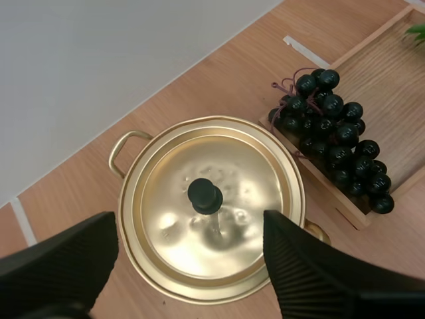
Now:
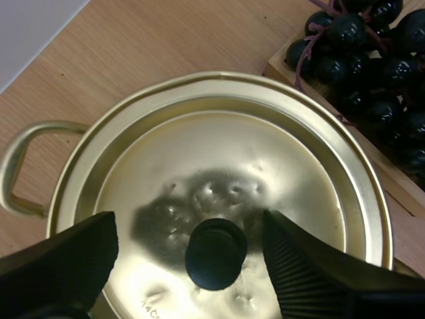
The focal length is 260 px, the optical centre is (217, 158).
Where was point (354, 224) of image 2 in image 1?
[286, 199]
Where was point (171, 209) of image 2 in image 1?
[187, 179]
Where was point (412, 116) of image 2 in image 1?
[331, 149]
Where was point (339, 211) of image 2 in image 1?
[278, 191]
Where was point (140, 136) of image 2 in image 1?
[178, 144]
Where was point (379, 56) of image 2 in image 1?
[318, 118]
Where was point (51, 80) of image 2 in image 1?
[136, 124]
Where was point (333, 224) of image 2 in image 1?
[274, 198]
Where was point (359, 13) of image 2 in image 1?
[308, 96]
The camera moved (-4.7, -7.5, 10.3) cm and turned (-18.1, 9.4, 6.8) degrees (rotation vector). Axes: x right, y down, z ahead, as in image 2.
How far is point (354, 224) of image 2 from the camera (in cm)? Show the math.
In image 1: (286, 199)
Lens distortion: small
With the camera's turn undone = (286, 199) rotated by (18.1, -9.4, -6.8) degrees = (241, 110)
Shift in y = 110 - 224 = -114 px
Pixels from centre = 110 - 158 = -48 px
Depth = (focal length * move down - pixels from centre * move ahead) / shift = (260 * (-7.5) - (-48) * 10.3) / (-114) = (-1950 - (-494.4)) / (-114) = -1455.6 / (-114) = 12.8 cm
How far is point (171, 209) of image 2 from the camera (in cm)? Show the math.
In image 1: (187, 179)
Lens distortion: small
With the camera's turn undone = (187, 179) rotated by (18.1, -9.4, -6.8) degrees = (139, 101)
Shift in y = 101 - 209 = -108 px
Pixels from centre = 101 - 158 = -57 px
Depth = (focal length * move down - pixels from centre * move ahead) / shift = (260 * (-7.5) - (-57) * 10.3) / (-108) = (-1950 - (-587.1)) / (-108) = -1362.9 / (-108) = 12.6 cm
